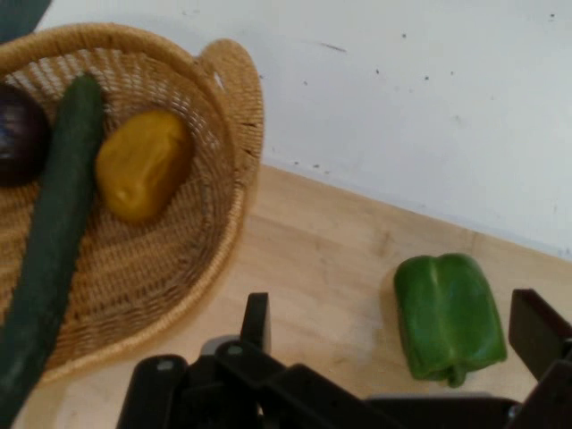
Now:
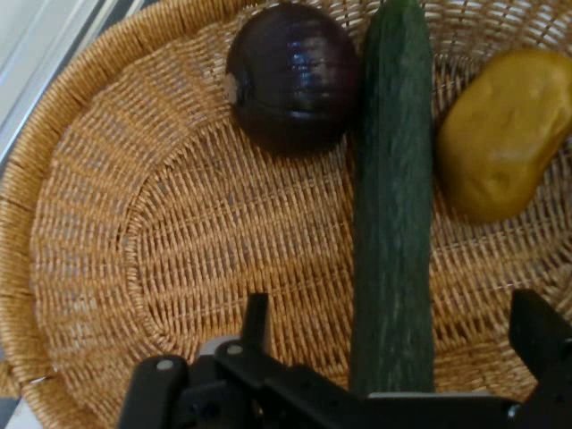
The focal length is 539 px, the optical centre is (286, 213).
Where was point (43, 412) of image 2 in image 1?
out of view
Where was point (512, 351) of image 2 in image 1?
[156, 309]
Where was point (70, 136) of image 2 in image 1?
out of view
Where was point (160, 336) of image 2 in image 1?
out of view
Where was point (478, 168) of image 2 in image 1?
[112, 186]
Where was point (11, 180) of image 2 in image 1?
out of view
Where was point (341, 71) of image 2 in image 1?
[25, 129]
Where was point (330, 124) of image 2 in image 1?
[22, 164]
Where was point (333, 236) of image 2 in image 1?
hidden
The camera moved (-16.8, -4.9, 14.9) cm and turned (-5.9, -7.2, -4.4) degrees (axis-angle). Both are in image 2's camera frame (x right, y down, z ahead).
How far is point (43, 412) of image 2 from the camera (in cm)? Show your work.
In image 1: out of view, so can't triangulate
Depth ≈ 26.5 cm
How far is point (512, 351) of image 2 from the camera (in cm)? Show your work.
In image 1: (156, 309)
Lens distortion: small
Without the rotation = (156, 309) rotated by (5.9, 7.2, 4.4) degrees = (222, 244)
Disparity in x = 222 − 512 = -290 px
Pixels from centre = 222 − 286 = -64 px
Depth = (focal length × move right − pixels from centre × move ahead) ÷ disparity = (539 × (-16.8) − (-64) × 14.9) ÷ (-290) = (-9055.2 − (-953.6)) ÷ (-290) = -8101.6 ÷ (-290) = 27.9 cm
